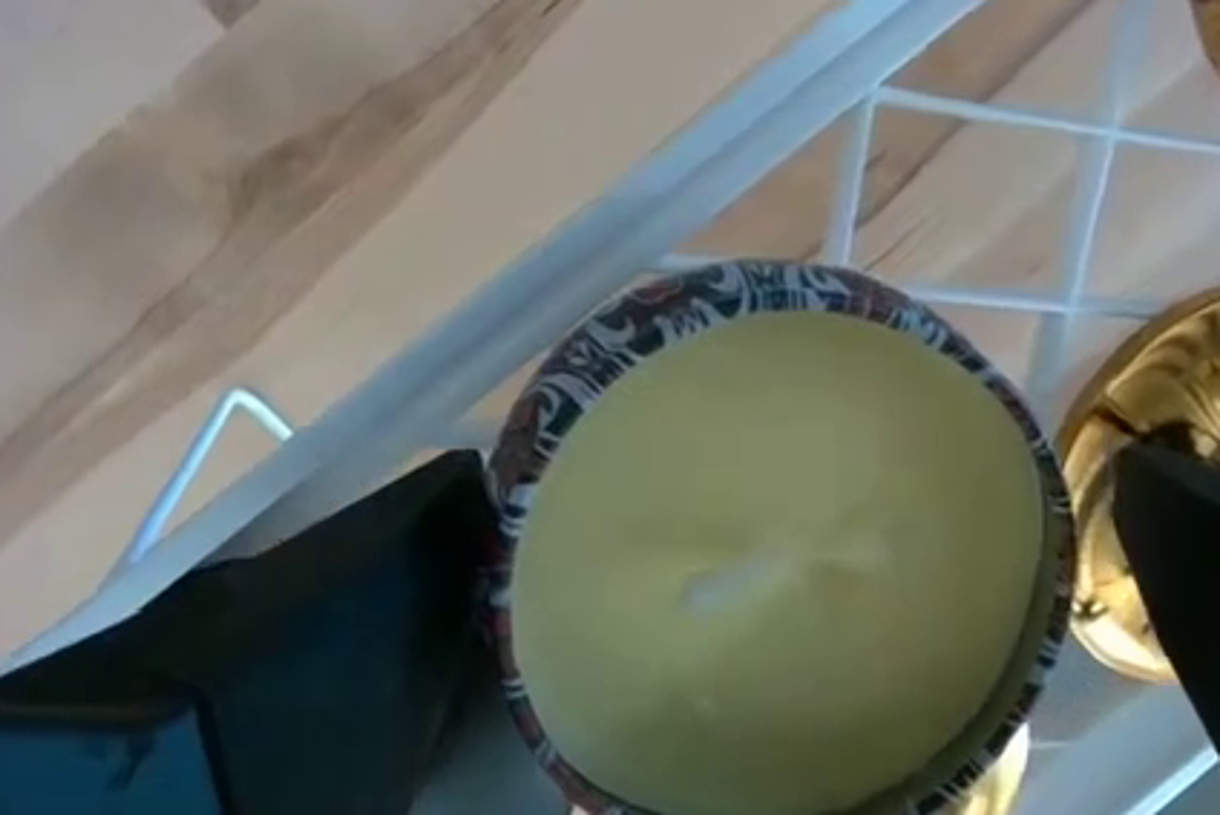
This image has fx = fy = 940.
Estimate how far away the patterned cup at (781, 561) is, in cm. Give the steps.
Real size ≈ 5.9 cm
Edges: (496, 561), (1071, 561)
Size in the image = 1071 - 496 = 575 px
Depth = focal length · real size / size in the image = 940 · 5.9 / 575 = 9.6 cm
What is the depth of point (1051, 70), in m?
0.281
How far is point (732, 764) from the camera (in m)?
0.098
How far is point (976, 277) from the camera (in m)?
0.296
